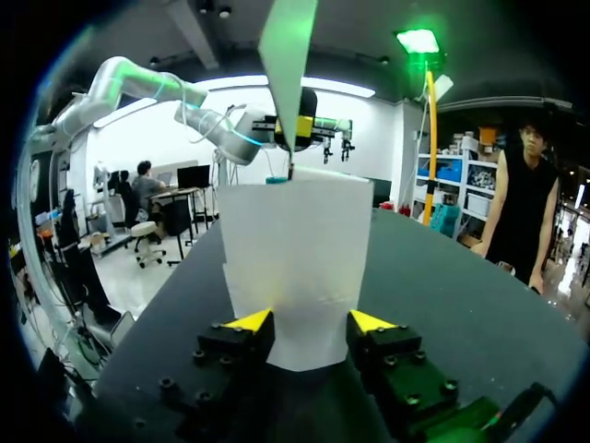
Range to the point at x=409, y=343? Roughly 7.0 centimeters.
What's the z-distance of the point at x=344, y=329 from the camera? Roughly 12.2 centimeters.
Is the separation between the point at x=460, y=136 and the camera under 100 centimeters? Nope.
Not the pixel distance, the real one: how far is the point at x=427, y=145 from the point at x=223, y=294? Roughly 406.9 centimeters.
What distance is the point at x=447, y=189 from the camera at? Roughly 241.6 centimeters.
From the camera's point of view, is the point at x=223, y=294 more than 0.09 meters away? Yep.
